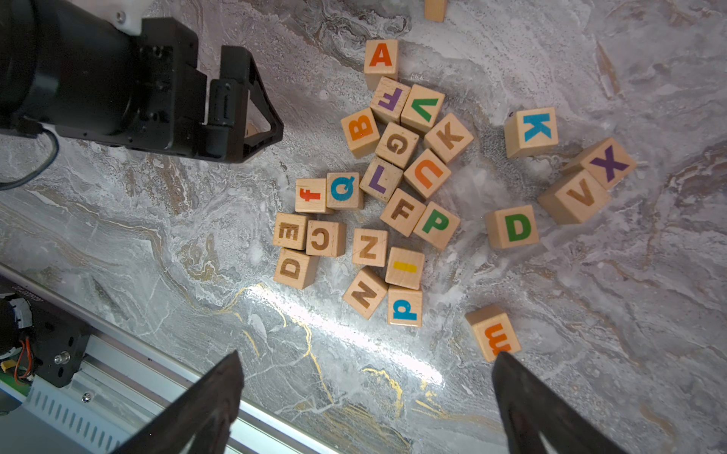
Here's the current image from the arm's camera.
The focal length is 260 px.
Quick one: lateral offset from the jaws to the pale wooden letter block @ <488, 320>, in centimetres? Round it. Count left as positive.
-10
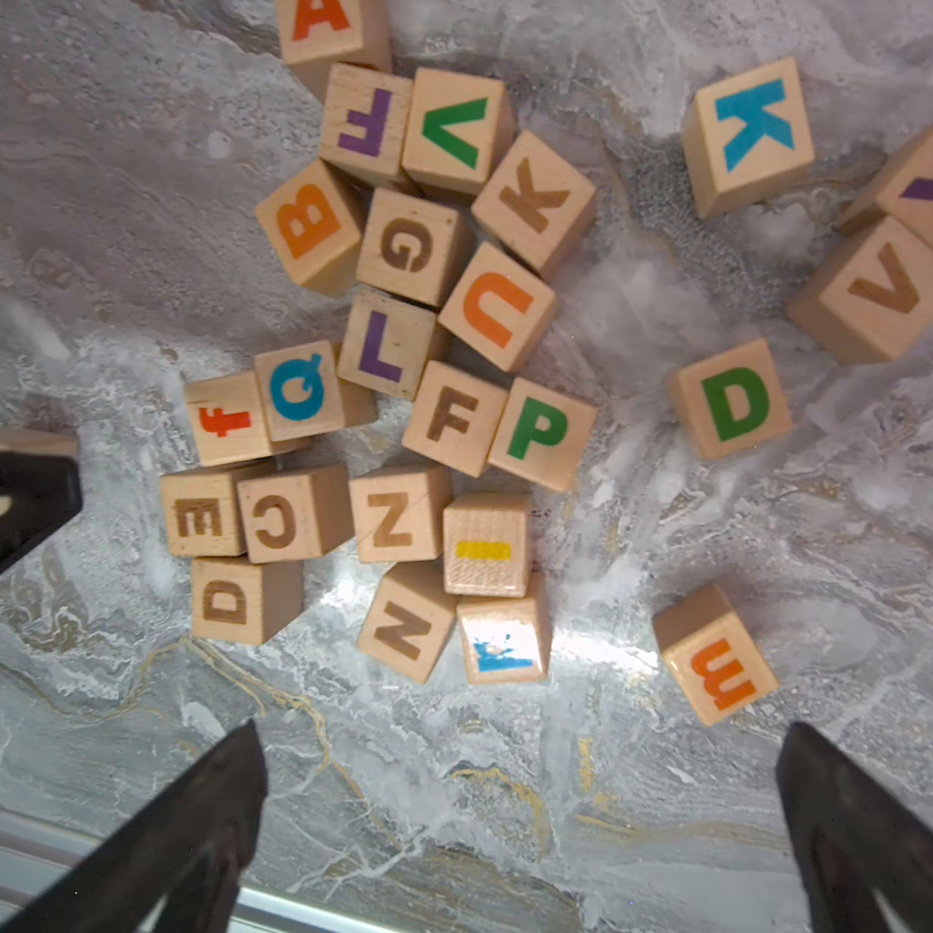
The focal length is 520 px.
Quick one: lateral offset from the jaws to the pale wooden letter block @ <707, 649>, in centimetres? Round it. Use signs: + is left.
-7
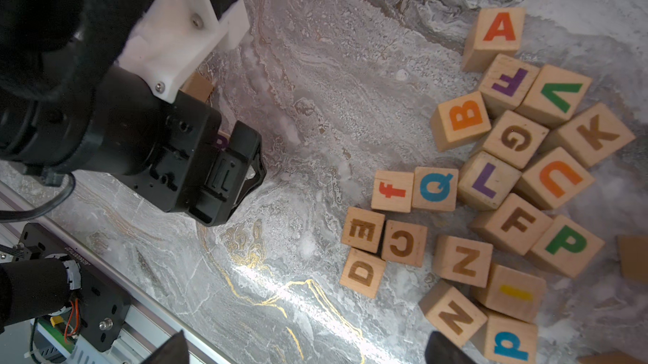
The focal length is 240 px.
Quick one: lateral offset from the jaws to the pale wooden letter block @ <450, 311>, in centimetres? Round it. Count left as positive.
-11
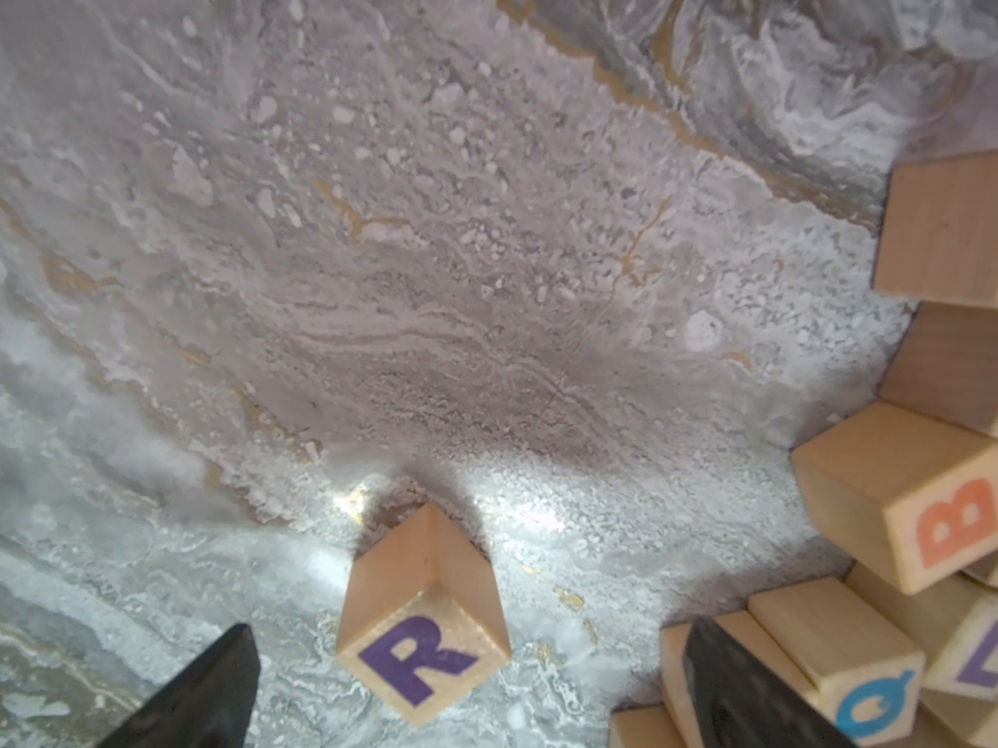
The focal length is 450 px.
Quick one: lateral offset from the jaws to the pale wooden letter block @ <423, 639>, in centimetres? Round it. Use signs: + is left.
1
